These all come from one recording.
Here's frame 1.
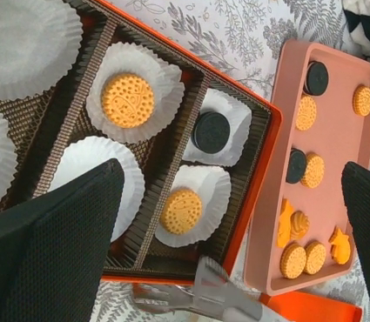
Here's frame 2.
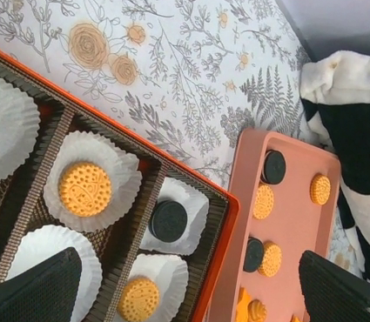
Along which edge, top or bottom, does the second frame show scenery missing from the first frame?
top
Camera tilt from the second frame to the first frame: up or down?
down
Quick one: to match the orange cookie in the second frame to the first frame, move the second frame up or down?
up
